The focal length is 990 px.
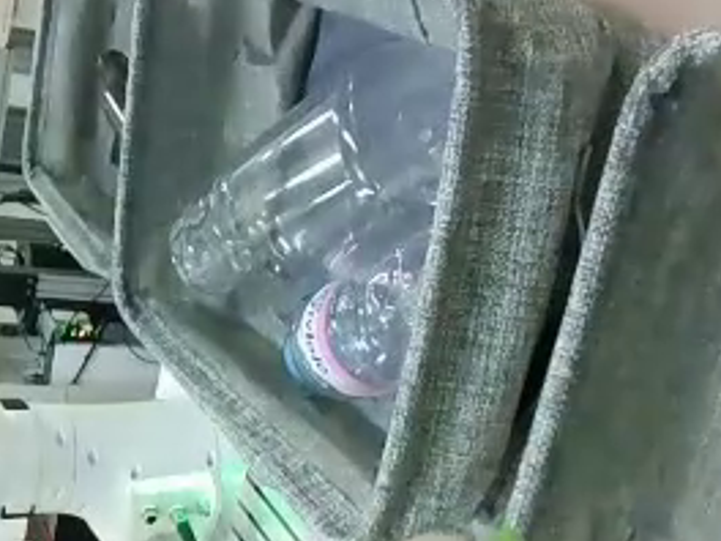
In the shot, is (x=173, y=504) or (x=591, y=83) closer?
(x=591, y=83)

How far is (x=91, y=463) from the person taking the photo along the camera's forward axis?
2.944ft

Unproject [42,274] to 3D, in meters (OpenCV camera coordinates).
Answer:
(-0.765, 0.008, 2.306)

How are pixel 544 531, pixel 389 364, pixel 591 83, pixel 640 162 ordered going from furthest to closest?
pixel 389 364
pixel 591 83
pixel 544 531
pixel 640 162

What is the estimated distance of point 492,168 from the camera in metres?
0.324

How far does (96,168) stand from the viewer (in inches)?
34.14

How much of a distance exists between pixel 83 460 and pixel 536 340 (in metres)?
0.646

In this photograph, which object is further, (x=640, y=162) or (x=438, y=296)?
(x=438, y=296)

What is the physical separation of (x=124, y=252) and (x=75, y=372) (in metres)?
2.056

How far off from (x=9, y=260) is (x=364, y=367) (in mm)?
2067

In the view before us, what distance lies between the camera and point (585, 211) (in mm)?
351

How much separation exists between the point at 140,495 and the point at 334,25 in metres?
0.542

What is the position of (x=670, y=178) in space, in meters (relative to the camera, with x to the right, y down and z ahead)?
(0.088, -0.026, 0.270)

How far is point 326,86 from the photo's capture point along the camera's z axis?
550 mm

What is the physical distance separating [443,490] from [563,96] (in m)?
0.149

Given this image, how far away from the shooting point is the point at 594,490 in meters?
0.307

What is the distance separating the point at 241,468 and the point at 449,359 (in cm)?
59.5

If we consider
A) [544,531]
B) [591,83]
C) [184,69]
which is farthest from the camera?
[184,69]

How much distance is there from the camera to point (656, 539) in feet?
1.053

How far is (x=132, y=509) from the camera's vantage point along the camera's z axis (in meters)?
0.916

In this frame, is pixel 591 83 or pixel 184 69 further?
pixel 184 69

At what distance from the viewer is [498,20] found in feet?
1.017

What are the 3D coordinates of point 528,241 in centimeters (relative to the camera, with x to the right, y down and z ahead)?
(5.8, -1.0, 33.8)
